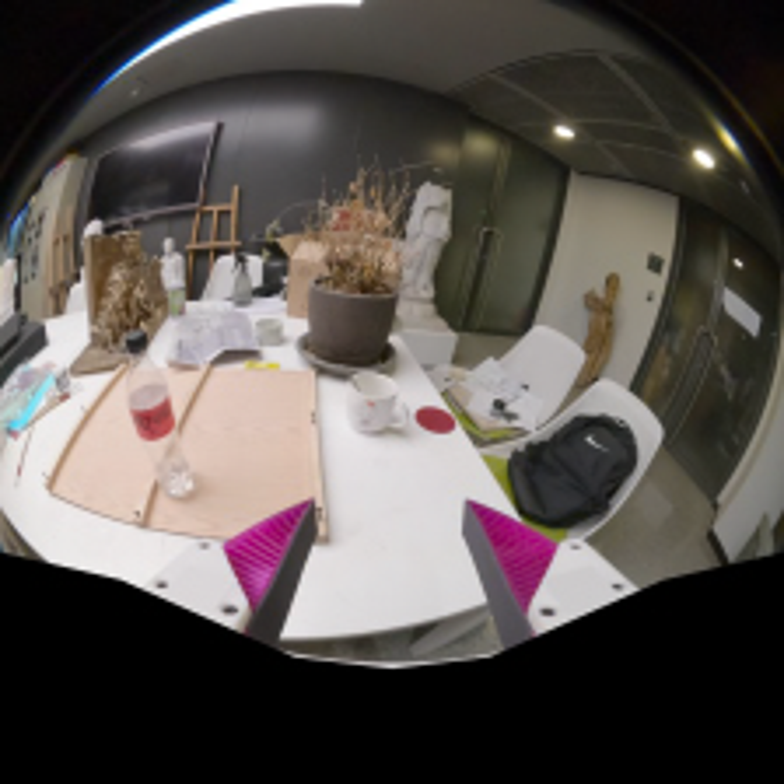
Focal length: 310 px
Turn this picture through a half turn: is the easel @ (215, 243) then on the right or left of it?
Right
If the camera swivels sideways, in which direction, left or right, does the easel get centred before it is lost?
Left
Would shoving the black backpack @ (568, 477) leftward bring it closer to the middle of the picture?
Yes
